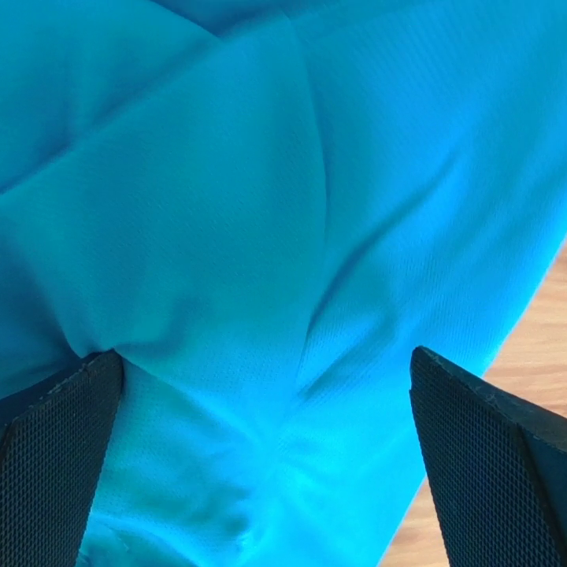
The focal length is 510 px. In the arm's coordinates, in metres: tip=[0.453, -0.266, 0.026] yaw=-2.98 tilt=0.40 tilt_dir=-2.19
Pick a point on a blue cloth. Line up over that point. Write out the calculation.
Blue cloth: pixel (244, 190)
Spot straight below the gripper: (261, 345)
Offset right in the picture ≈ -0.002 m
Offset up in the picture ≈ 0.048 m
Picture right, in the arm's axes = (cos(yaw), sin(yaw)) = (cos(-2.98), sin(-2.98)) = (-0.987, -0.161)
Picture up, in the arm's axes = (-sin(yaw), cos(yaw)) = (0.161, -0.987)
Move = offset right × picture right + offset up × picture up = -0.002 × (-0.987, -0.161) + 0.048 × (0.161, -0.987) = (0.010, -0.047) m
New position = tip + move = (0.453, -0.266) + (0.010, -0.047) = (0.463, -0.313) m
Length of the move = √(0.010² + (-0.047)²) = 0.048 m
Lined up before the move (within 0.02 m)? 0.048 ≥ 0.02, so no
